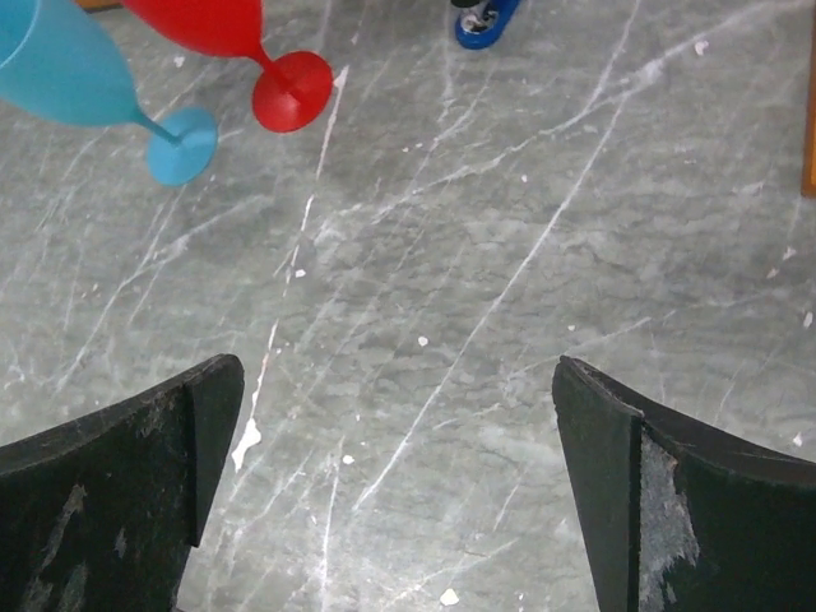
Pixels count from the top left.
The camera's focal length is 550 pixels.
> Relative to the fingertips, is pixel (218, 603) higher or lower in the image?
In the image, pixel (218, 603) appears lower than the fingertips.
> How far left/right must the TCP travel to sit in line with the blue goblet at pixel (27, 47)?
22.4 cm left, approximately.
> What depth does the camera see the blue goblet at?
Somewhere near 32.0 cm.
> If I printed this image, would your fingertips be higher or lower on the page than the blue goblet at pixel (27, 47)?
In the image, the fingertips appear lower than the blue goblet at pixel (27, 47).
